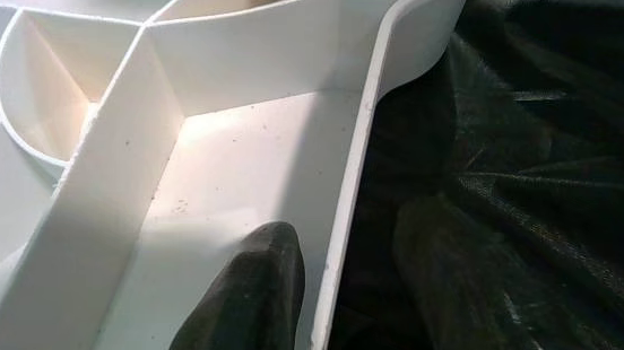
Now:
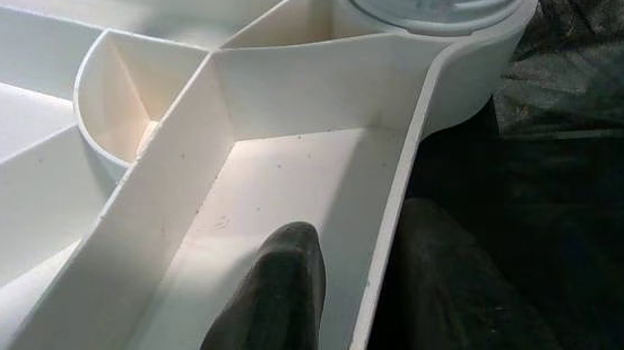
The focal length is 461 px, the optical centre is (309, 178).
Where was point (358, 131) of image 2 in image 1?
[313, 96]
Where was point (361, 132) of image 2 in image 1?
[316, 97]
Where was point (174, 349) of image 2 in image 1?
[145, 339]
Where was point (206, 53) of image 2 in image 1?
[138, 28]
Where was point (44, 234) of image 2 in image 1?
out of view
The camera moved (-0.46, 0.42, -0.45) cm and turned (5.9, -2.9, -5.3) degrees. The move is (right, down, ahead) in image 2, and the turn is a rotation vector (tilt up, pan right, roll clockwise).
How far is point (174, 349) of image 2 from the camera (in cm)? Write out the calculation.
Match in image 1: (145, 339)
Lens distortion: small
With the camera's turn undone = (145, 339) rotated by (-5.9, 2.9, 5.3) degrees = (148, 375)
Disparity in x = 148 - 174 = -26 px
Pixels from centre = 148 - 309 = -161 px
Depth = (focal length × move right - pixels from centre × move ahead) / disparity = (461 × (-0.46) - (-161) × (-0.45)) / (-26) = (-212.06 - 72.45) / (-26) = -284.51 / (-26) = 10.9 cm
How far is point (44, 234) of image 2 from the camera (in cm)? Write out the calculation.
Match in image 1: out of view, so can't triangulate
Estimated depth ≈ 11.9 cm
